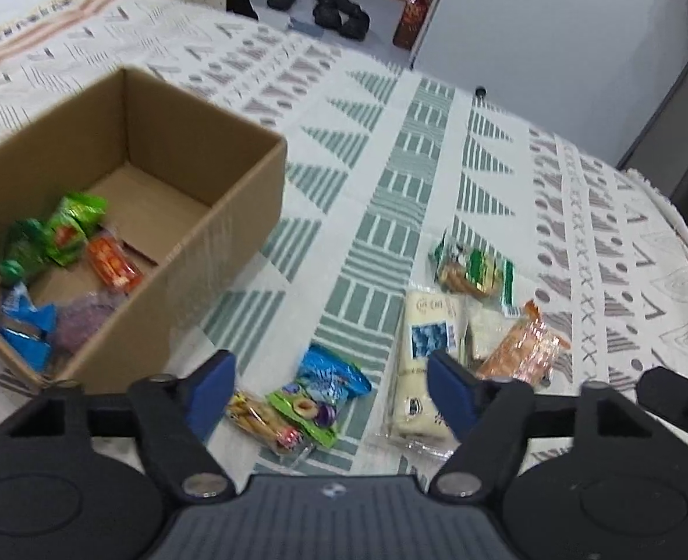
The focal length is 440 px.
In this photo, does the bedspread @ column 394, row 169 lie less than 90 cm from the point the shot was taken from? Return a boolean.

True

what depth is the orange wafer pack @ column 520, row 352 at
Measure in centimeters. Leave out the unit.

27.4

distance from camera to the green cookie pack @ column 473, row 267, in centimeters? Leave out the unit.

34.7

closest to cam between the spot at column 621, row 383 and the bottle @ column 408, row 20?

spot at column 621, row 383

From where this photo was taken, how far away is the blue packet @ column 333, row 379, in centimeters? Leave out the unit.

25.1

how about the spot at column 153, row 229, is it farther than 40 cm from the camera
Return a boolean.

False

